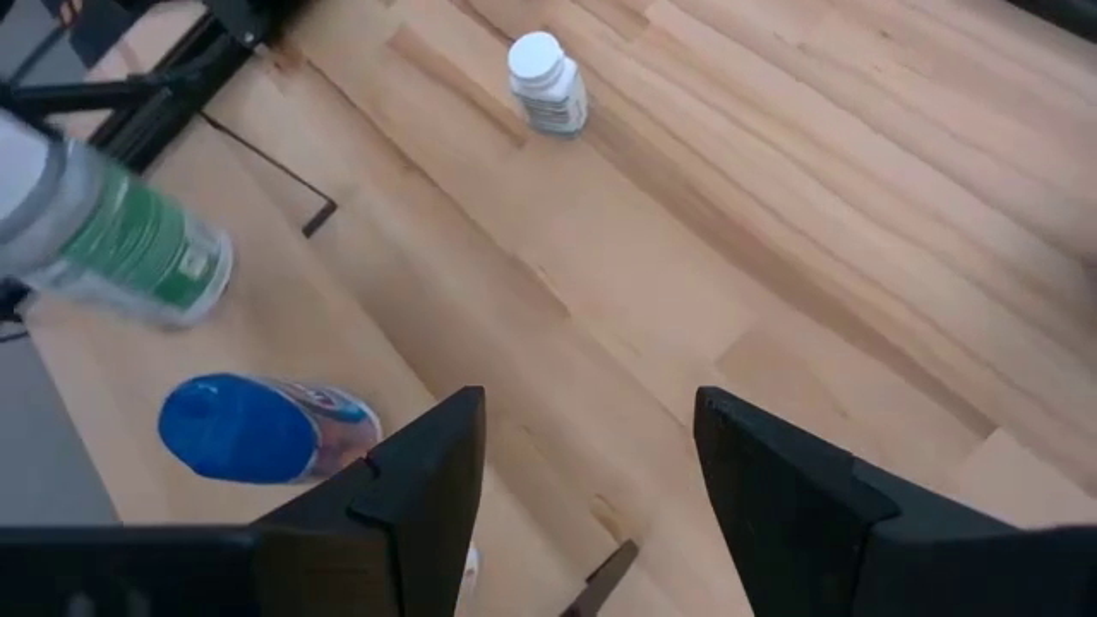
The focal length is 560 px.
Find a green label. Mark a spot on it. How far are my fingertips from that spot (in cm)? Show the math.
Where the fingertips would meet: pixel (598, 406), depth ~ 10.9 cm
Green label: pixel (129, 249), depth ~ 25.2 cm
Ahead = object depth - fingertip depth = 25.2 - 10.9 = 14.3 cm
Right of the fingertips ~ -20.0 cm
Down from the fingertips ~ -4.7 cm
Total distance = sqrt(ahead**2 + right**2 + down**2) = sqrt(14.3**2 + (-20.0)**2 + (-4.7)**2) = 25.0 cm
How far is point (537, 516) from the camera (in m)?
0.41
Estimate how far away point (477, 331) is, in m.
0.46
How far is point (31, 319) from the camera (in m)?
0.40
